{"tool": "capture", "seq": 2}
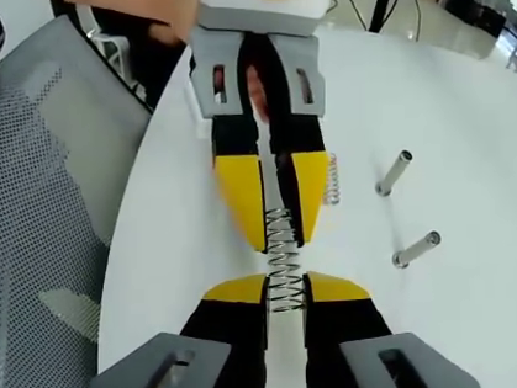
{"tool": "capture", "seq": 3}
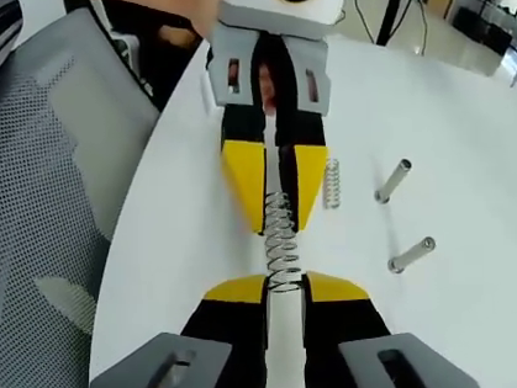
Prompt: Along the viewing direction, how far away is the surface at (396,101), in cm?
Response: around 34.3 centimeters

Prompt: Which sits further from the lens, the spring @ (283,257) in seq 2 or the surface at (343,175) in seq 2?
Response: the surface at (343,175) in seq 2

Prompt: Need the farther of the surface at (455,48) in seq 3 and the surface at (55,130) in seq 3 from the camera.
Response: the surface at (455,48) in seq 3

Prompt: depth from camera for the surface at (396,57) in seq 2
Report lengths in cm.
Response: around 38.3 centimeters

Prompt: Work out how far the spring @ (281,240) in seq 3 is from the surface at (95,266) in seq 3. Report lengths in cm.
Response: around 20.7 centimeters

